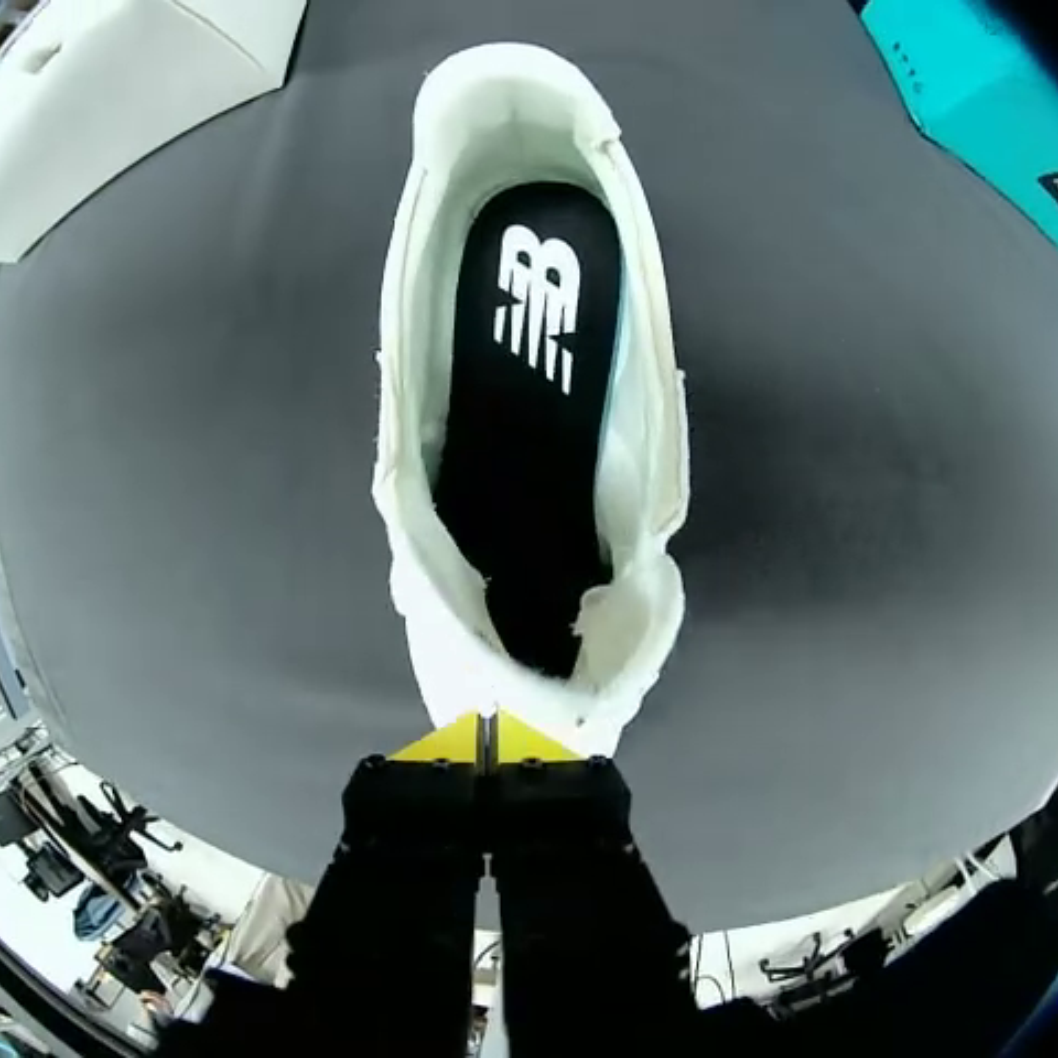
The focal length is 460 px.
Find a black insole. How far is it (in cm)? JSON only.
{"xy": [541, 263], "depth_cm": 13.9}
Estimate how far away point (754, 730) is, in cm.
22.3
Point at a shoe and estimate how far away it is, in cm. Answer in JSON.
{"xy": [532, 490], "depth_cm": 17.1}
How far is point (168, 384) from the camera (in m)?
0.220
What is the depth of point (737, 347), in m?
0.171
